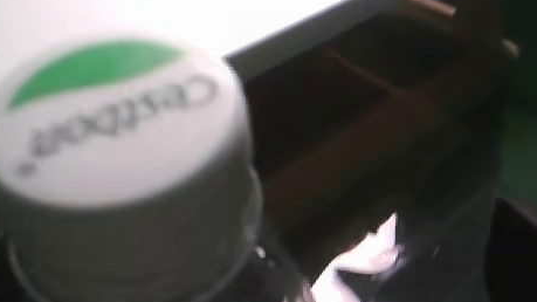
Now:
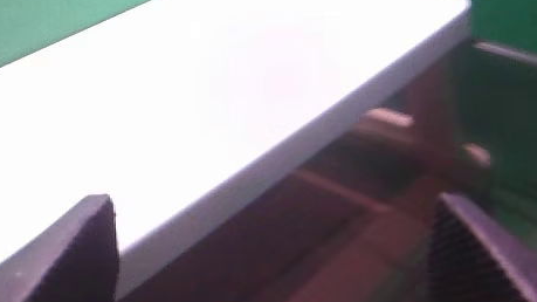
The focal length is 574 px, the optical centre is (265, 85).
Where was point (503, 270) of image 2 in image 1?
on the gripper
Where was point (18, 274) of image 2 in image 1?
on the gripper
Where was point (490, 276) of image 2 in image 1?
on the gripper
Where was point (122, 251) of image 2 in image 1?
on the gripper
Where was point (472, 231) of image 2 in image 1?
on the gripper
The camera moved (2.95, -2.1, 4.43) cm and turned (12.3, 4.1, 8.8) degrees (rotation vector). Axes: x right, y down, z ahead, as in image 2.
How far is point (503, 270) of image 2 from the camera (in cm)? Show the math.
In image 1: it moves with the camera, so can't triangulate
Estimated depth ~ 8.6 cm
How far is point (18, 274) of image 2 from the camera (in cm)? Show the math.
In image 1: it moves with the camera, so can't triangulate
Estimated depth ~ 8.4 cm
